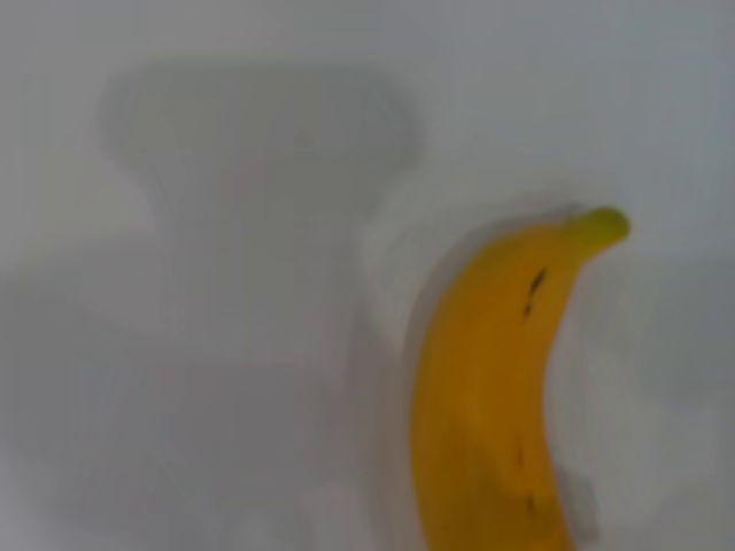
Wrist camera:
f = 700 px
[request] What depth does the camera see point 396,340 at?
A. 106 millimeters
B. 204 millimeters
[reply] B
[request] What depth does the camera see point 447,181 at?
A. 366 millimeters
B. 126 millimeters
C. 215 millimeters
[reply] C
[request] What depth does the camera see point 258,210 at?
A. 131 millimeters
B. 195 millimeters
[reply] B
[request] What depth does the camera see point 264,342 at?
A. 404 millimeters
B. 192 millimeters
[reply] B
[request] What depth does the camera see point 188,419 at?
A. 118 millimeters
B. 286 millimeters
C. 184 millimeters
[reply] C
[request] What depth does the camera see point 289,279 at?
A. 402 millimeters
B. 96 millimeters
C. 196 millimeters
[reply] C
